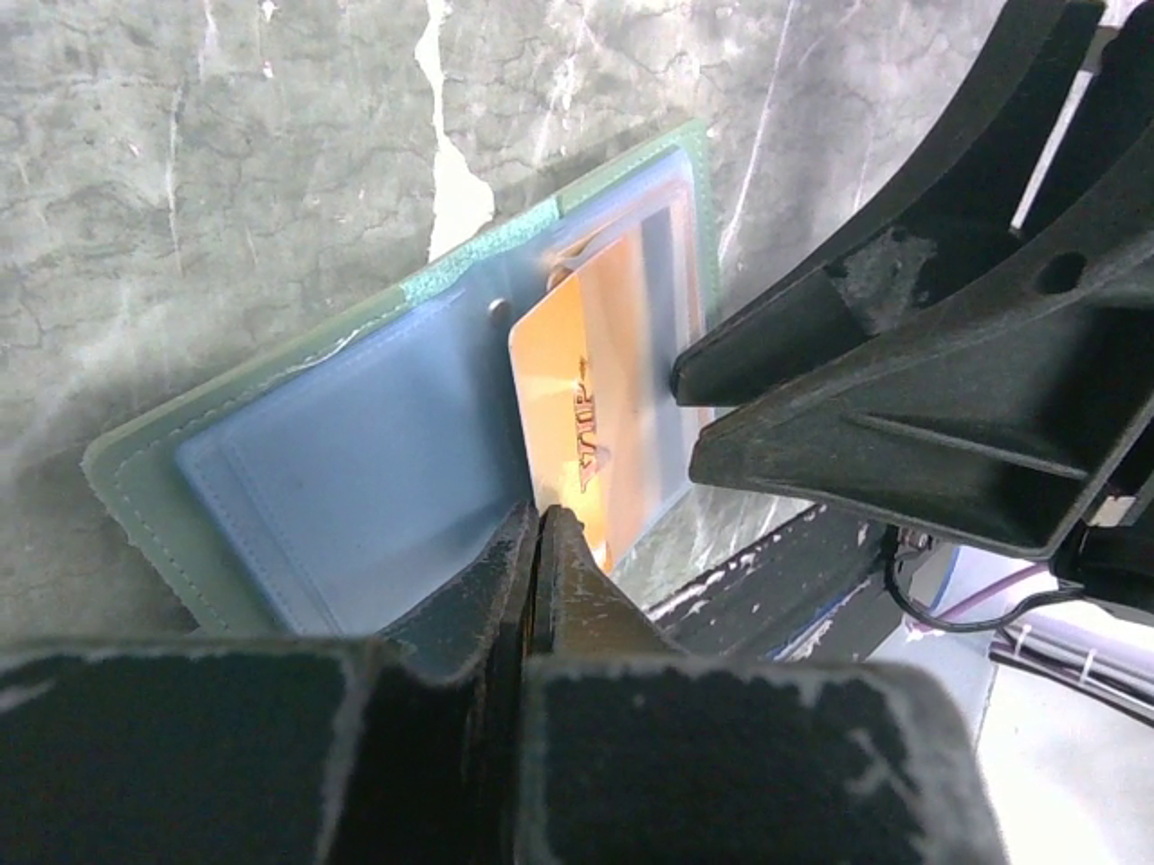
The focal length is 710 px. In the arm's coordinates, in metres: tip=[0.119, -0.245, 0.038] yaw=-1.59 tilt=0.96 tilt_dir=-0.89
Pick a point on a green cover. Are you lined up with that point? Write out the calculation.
Green cover: pixel (130, 467)
Going straight down, the gripper lands at: (490, 490)
Offset right in the image ≈ -0.072 m
Offset up in the image ≈ 0.025 m
Image right, in the arm's axes = (cos(yaw), sin(yaw)) = (cos(-1.59), sin(-1.59)) = (-0.019, -1.000)
Image up, in the arm's axes = (-sin(yaw), cos(yaw)) = (1.000, -0.019)
Move = offset right * image right + offset up * image up = -0.072 * (-0.019, -1.000) + 0.025 * (1.000, -0.019) = (0.026, 0.072) m
Goal = tip + move = (0.119, -0.245) + (0.026, 0.072) = (0.145, -0.173) m
Length of the move = sqrt(0.026^2 + 0.072^2) = 0.077 m
Lined up (within 0.02 m)? 0.077 >= 0.02, so no
